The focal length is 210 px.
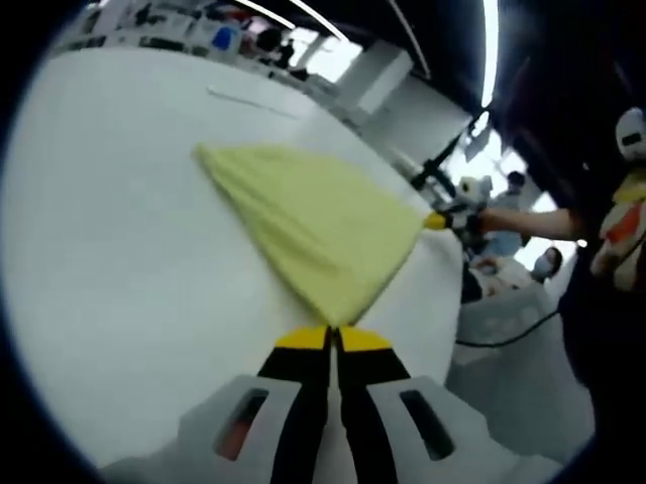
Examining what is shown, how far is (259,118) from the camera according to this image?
346mm

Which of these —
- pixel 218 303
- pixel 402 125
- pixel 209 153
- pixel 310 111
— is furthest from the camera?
pixel 402 125

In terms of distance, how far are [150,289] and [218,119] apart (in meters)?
0.268

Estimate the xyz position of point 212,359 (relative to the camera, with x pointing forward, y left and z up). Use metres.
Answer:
(0.080, 0.058, -0.061)

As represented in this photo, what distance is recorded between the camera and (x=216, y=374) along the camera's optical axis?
7.6 cm

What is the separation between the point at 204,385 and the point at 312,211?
180 mm

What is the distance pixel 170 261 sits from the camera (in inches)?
3.87

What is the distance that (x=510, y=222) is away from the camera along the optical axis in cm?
37.6

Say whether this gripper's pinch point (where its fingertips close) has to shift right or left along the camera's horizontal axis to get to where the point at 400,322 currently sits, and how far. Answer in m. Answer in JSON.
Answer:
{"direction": "right", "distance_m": 0.070}

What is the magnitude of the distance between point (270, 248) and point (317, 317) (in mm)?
59

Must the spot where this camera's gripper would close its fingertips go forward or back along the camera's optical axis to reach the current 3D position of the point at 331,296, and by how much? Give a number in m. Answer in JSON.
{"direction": "forward", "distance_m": 0.029}

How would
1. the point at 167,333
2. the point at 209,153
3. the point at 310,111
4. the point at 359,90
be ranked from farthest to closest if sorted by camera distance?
the point at 359,90, the point at 310,111, the point at 209,153, the point at 167,333

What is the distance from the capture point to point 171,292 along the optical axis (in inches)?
3.46

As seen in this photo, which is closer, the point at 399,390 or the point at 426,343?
the point at 399,390

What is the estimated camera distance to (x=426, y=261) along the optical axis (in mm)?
347

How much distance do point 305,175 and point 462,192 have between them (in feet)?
1.148

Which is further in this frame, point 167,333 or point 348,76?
point 348,76

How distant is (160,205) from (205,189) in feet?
0.146

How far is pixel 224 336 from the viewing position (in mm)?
93

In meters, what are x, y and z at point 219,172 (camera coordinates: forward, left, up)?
(0.168, 0.099, 0.056)

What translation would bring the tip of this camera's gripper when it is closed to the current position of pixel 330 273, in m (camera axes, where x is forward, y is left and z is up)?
(0.043, -0.002, 0.021)

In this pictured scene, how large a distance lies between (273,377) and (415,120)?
5375 millimetres

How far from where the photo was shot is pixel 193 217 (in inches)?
5.06

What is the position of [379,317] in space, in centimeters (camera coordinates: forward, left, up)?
(17.8, -4.3, -7.2)

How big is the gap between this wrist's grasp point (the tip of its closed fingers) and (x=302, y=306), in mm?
23

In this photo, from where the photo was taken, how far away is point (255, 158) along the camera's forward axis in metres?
0.222

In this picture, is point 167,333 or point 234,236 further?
point 234,236
